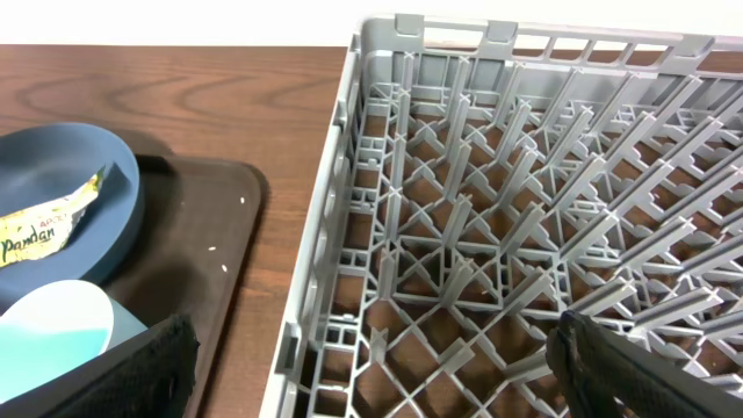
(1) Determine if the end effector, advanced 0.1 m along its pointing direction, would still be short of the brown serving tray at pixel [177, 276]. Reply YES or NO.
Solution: YES.
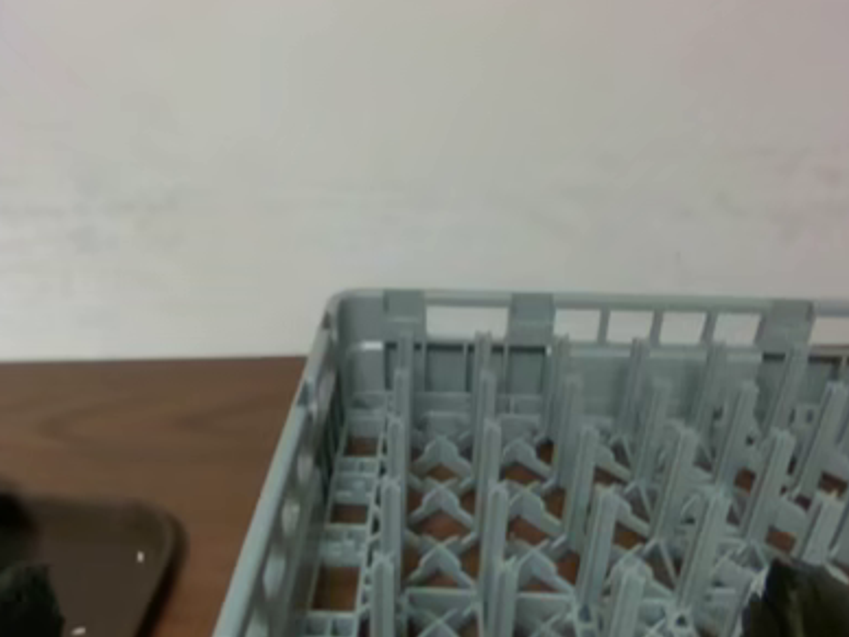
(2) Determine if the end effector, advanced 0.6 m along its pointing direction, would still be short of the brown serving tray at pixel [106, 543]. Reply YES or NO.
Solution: NO.
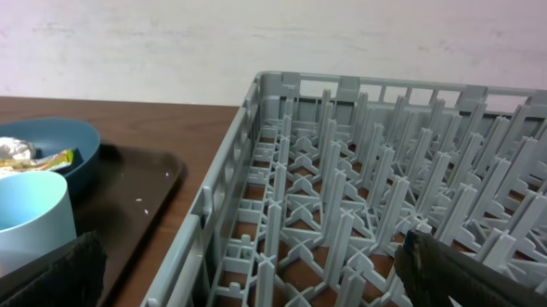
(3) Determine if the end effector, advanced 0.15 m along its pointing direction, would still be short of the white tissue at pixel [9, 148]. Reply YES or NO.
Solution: YES.
